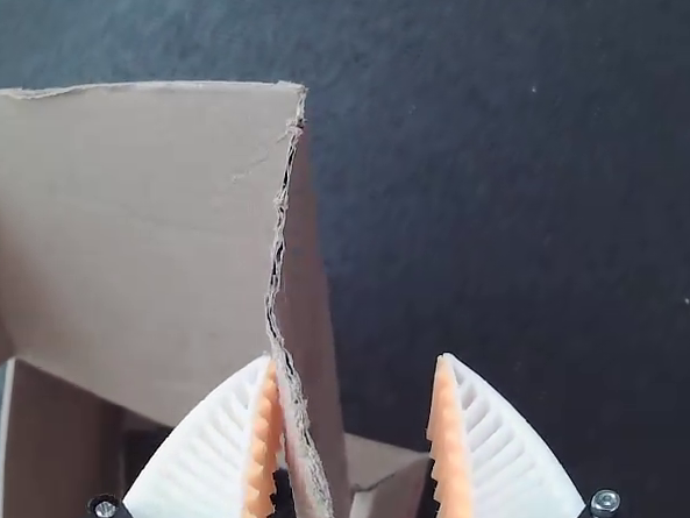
Judging from the image, how far is the surface at (388, 178) from the surface at (374, 245)? 1.3 inches
the surface at (592, 312) or the surface at (374, 245) nearer to camera The surface at (592, 312)
What is the depth value of the surface at (578, 15)? 11.2 inches
Less than 8 inches between the lens and the surface at (489, 349)? No
Distance between the surface at (684, 55) and the surface at (70, 411) please 13.9 inches
